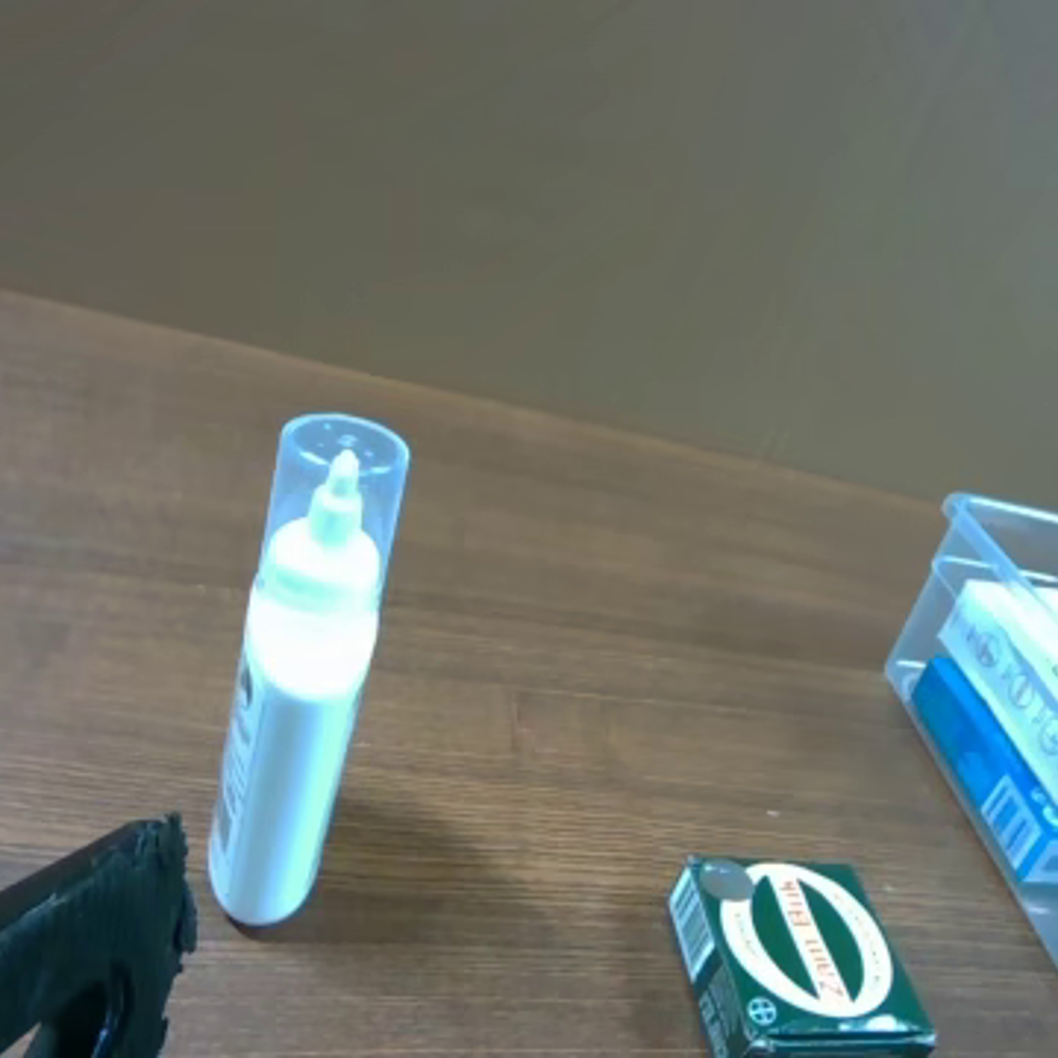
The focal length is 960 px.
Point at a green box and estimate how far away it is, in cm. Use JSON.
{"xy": [786, 953], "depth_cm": 28.1}
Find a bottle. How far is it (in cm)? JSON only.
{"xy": [310, 642], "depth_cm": 21.9}
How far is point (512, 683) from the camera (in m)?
0.387
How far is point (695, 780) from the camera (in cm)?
37.2
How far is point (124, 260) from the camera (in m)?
0.531
